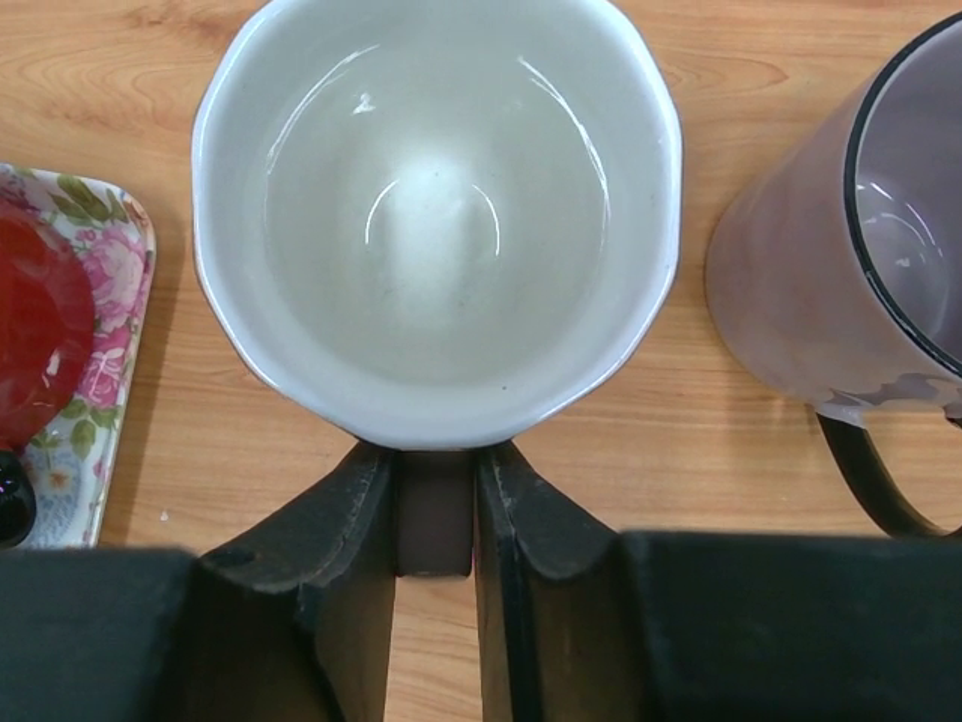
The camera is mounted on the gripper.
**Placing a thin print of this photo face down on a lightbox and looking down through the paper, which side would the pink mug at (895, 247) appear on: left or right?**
Left.

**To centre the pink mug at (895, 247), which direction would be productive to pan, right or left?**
Right.

